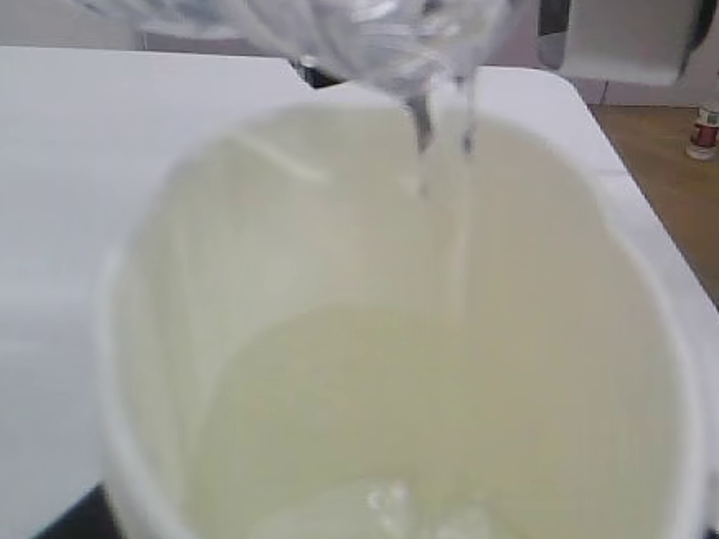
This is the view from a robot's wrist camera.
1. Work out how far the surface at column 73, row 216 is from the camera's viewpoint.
Estimated at 341mm.
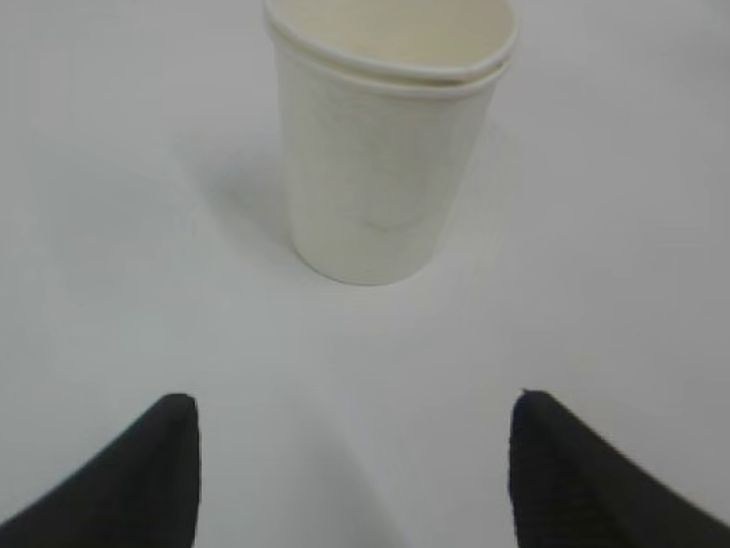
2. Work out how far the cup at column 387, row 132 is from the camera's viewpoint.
Estimated at 179mm.
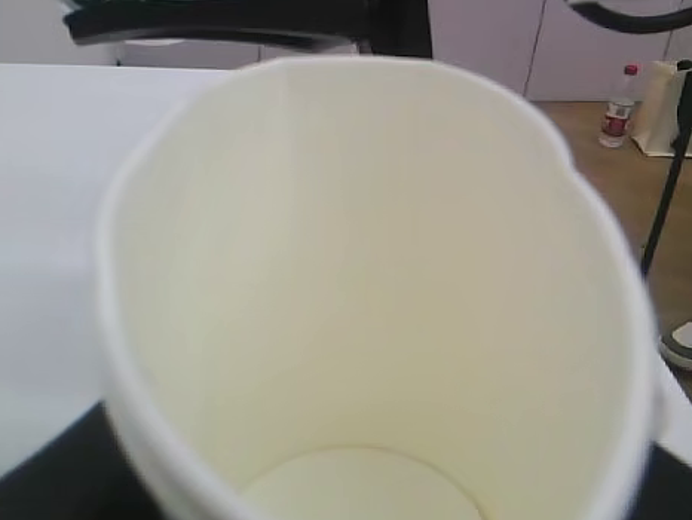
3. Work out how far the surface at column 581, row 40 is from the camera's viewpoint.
Estimated at 1945mm.
